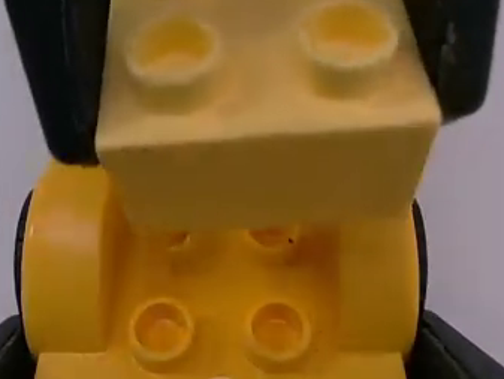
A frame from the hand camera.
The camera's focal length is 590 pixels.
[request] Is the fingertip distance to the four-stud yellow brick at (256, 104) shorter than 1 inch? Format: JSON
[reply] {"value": false}
